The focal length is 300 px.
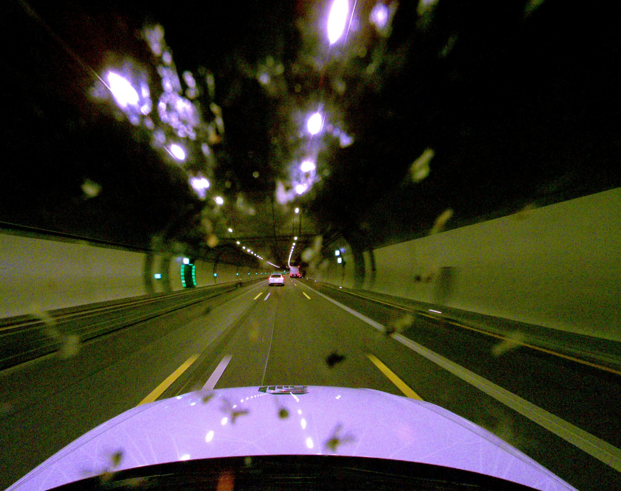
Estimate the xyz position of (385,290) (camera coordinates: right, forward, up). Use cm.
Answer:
(464, 1953, -282)

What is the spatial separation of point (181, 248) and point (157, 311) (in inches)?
667

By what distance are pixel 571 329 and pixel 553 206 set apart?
2.87m

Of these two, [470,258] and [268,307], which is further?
[268,307]

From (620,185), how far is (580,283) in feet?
7.07

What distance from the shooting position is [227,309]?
41.6 feet

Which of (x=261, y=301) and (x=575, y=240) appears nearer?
(x=575, y=240)

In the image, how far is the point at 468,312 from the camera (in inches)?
413

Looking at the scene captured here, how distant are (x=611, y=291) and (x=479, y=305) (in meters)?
3.96

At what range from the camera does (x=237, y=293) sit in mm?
22187

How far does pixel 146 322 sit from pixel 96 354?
3.90m

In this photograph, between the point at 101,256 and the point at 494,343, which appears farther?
the point at 101,256

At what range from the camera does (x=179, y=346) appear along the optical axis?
599 centimetres

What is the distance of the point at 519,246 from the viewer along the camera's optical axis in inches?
366

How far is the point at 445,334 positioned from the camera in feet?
24.5

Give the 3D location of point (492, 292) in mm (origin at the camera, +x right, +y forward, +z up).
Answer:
(5674, 10156, -1491)

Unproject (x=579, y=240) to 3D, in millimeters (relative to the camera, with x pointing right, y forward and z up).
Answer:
(6008, 7562, 84)

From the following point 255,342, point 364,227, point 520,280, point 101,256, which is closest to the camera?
point 255,342

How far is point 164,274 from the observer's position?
24.0 m

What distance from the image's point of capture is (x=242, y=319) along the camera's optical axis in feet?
32.0

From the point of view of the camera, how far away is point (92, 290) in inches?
574

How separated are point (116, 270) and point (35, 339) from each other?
13.9 meters

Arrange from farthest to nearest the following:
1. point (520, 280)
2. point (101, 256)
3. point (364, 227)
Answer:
point (364, 227) > point (101, 256) > point (520, 280)
